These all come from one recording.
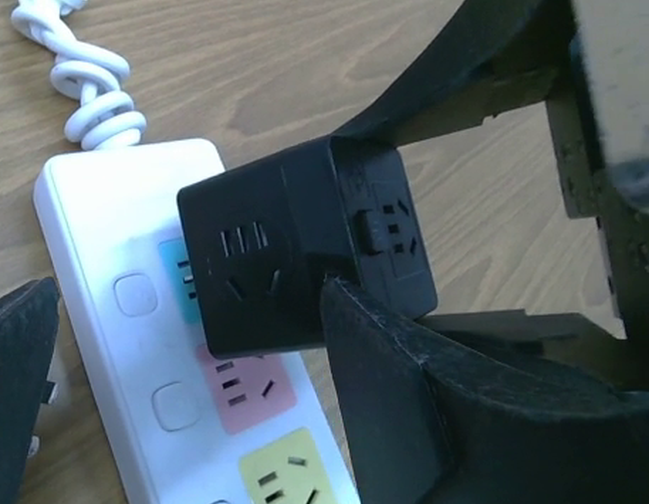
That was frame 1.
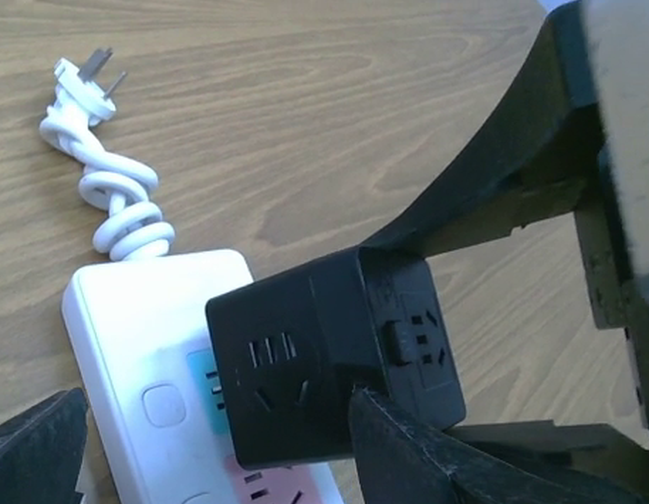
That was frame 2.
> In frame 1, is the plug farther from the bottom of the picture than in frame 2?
yes
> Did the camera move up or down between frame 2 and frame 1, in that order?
down
